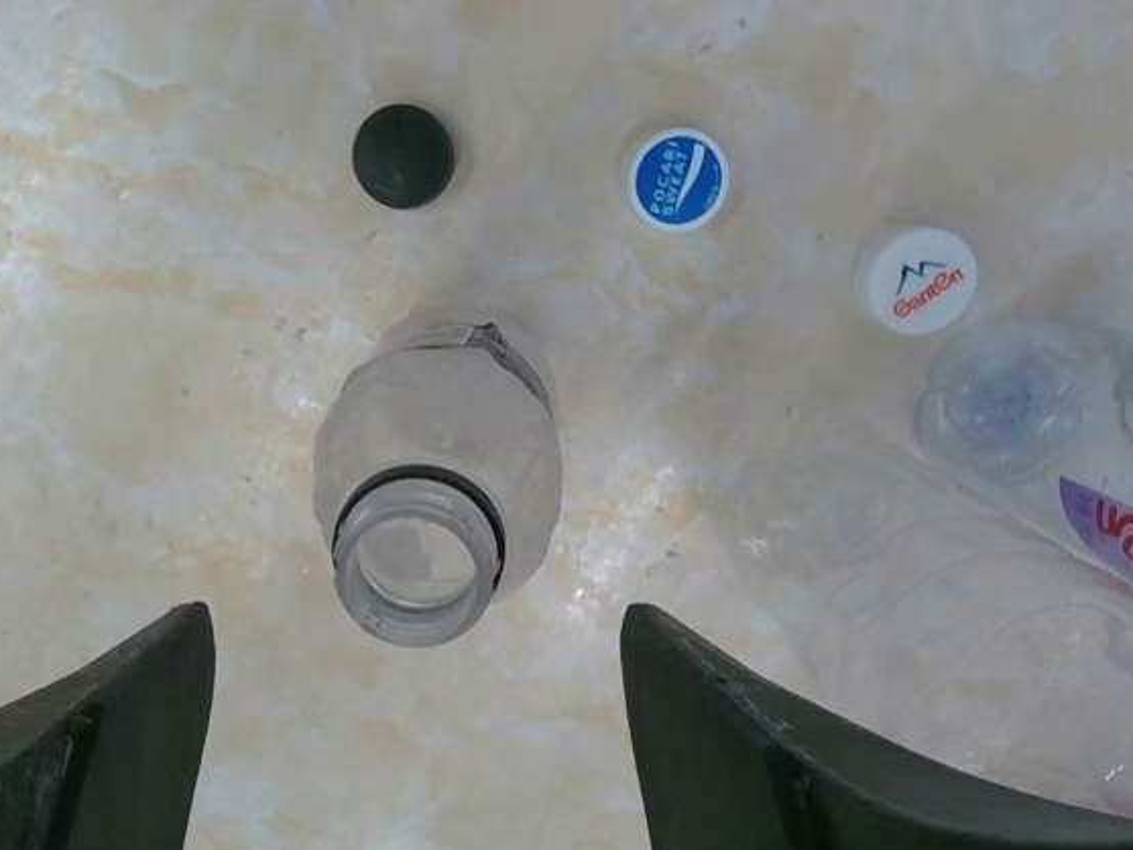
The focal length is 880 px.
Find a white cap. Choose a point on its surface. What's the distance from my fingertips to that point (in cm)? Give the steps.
Where the fingertips would meet: pixel (418, 615), depth ≈ 14.9 cm
White cap: pixel (918, 273), depth ≈ 25.8 cm
Ahead = object depth − fingertip depth = 25.8 − 14.9 = 10.9 cm
Right of the fingertips ≈ 14.5 cm
Down from the fingertips ≈ -8.6 cm
Straight-line distance = √(ahead² + right² + down²) = √(10.9² + 14.5² + (-8.6)²) = 20.1 cm
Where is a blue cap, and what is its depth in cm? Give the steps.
Pixel: (678, 173)
Opposite edges: (679, 129), (679, 230)
Span in the image = 230 − 129 = 101 px
Actual span ≈ 2.8 cm
Distance from the camera = focal length × actual span / span in the image = 880 × 2.8 / 101 = 24.4 cm
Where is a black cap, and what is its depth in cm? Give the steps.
Pixel: (401, 147)
Opposite edges: (367, 120), (440, 194)
Span in the image = √((440 − 367)² + (194 − 120)²) = 104 px
Actual span ≈ 3.0 cm
Distance from the camera = focal length × actual span / span in the image = 880 × 3.0 / 104 = 25.4 cm
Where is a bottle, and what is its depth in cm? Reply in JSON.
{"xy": [438, 442], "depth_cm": 15.9}
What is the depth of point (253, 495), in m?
0.307
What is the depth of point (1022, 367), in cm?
27.3
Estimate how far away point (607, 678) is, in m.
0.318
